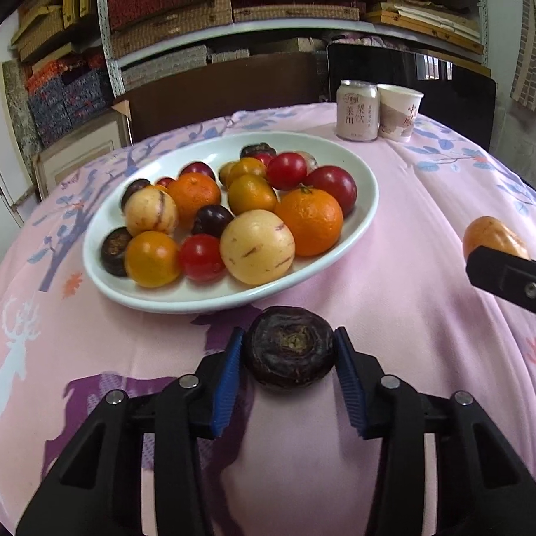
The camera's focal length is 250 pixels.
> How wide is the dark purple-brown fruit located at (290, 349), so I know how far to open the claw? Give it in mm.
40 millimeters
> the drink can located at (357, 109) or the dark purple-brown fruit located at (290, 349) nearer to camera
the dark purple-brown fruit
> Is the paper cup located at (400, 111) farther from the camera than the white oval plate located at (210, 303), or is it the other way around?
the paper cup
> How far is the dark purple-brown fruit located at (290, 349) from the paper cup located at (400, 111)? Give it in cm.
35.5 centimeters
